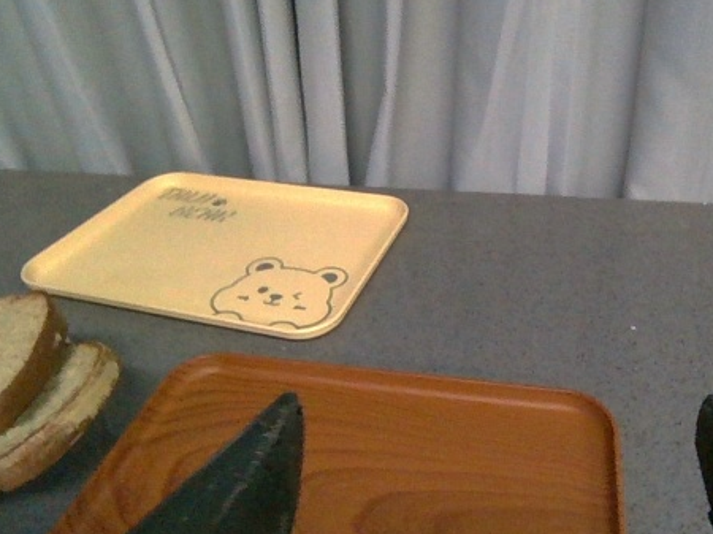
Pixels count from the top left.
Query: Forward distance along the gripper's axis, fingertips to the slice at (0, 343)? A rough figure will do.
Result: 0.22 m.
Query: Would you need to slide right to line up with the slice at (0, 343)?
Result: No.
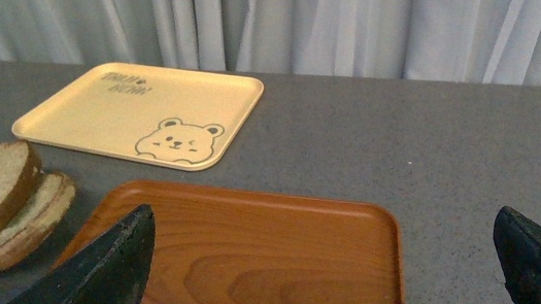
Query: Forward distance along the gripper's axis, fingertips to the slice at (0, 174)? A rough figure will do.
Result: 0.21 m.
Query: Would you need to slide right to line up with the slice at (0, 174)?
Result: No.
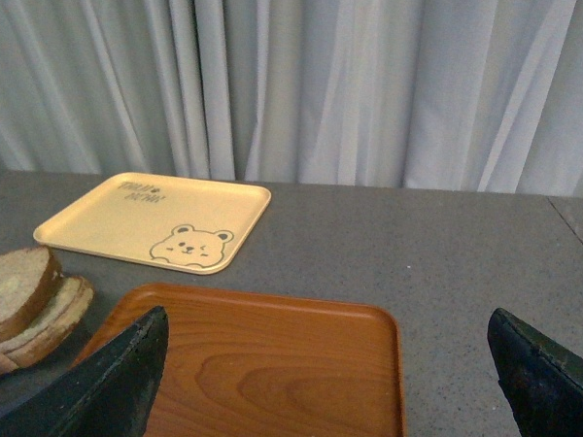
Query: Forward distance along the gripper's axis, fingertips to the slice at (22, 278)? A rough figure will do.
Result: 0.21 m.
Query: Would you need to slide right to line up with the slice at (22, 278)?
Result: No.
